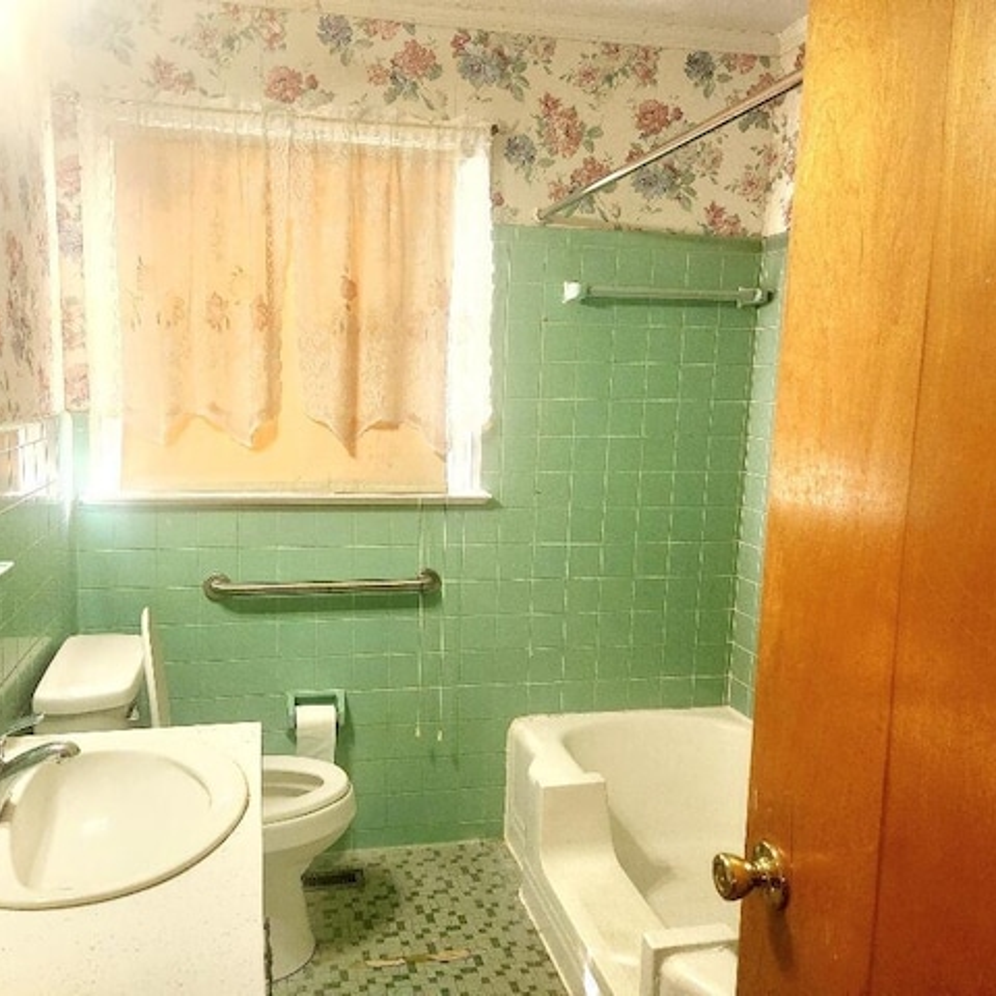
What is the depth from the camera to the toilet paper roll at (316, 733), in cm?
222.5
